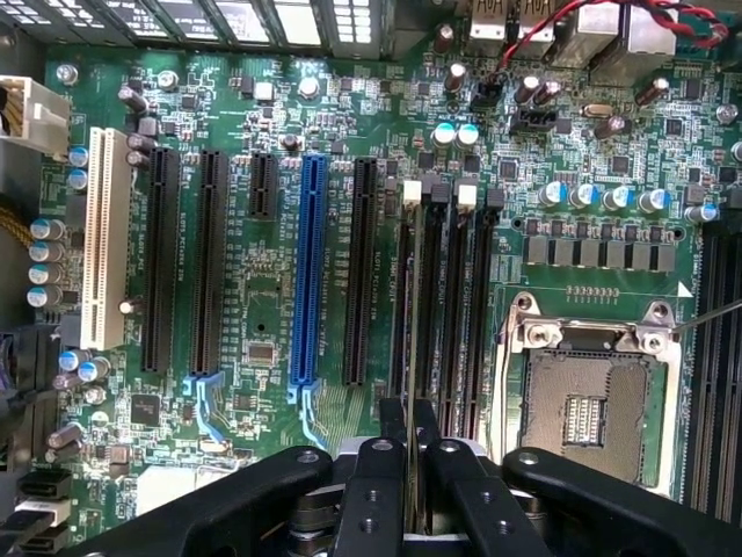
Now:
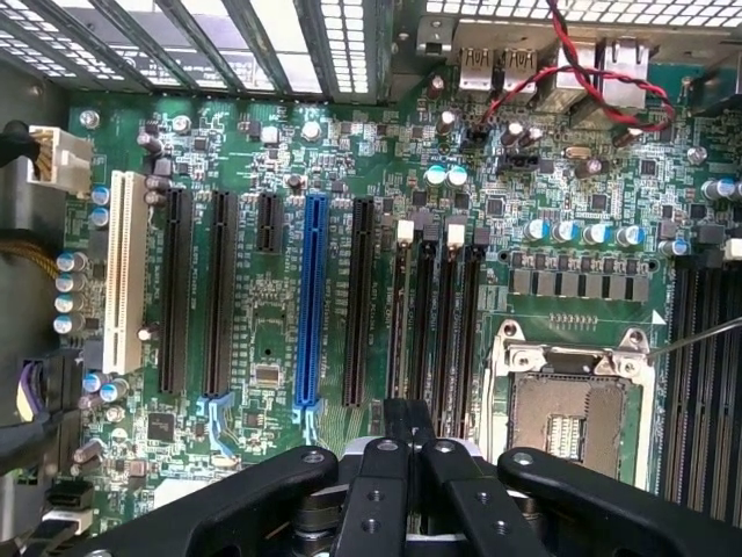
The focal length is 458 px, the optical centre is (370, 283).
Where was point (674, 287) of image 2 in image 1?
[701, 256]
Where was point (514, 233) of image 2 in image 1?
[528, 199]
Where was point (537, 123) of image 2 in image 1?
[553, 79]
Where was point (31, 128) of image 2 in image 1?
[1, 77]
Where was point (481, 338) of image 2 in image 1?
[493, 312]
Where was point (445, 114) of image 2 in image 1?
[455, 66]
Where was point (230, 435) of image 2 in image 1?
[220, 418]
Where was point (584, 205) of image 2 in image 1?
[605, 168]
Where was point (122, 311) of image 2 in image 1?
[101, 281]
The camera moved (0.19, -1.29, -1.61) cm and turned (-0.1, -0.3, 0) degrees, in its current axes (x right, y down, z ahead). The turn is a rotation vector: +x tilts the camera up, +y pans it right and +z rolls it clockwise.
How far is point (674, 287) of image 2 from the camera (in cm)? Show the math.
Same point in image 1: (701, 256)
Lens distortion: small
Corrected for the turn = (701, 256) rotated by (0.1, 0.3, 0) degrees = (705, 255)
Disparity in y = 255 - 287 = -32 px
Pixels from centre = 255 - 283 = -28 px
Depth = (focal length × move down - pixels from centre × move ahead) / disparity = (458 × (-1.29) - (-28) × (-1.61)) / (-32) = (-590.82 - 45.08) / (-32) = -635.9 / (-32) = 19.9 cm
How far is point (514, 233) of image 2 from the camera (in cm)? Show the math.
Same point in image 1: (528, 199)
Lens distortion: small
Corrected for the turn = (528, 199) rotated by (0.1, 0.3, 0) degrees = (531, 198)
Disparity in y = 198 - 233 = -35 px
Pixels from centre = 198 - 283 = -85 px
Depth = (focal length × move down - pixels from centre × move ahead) / disparity = (458 × (-1.29) - (-85) × (-1.61)) / (-35) = (-590.82 - 136.85) / (-35) = -727.67 / (-35) = 20.8 cm
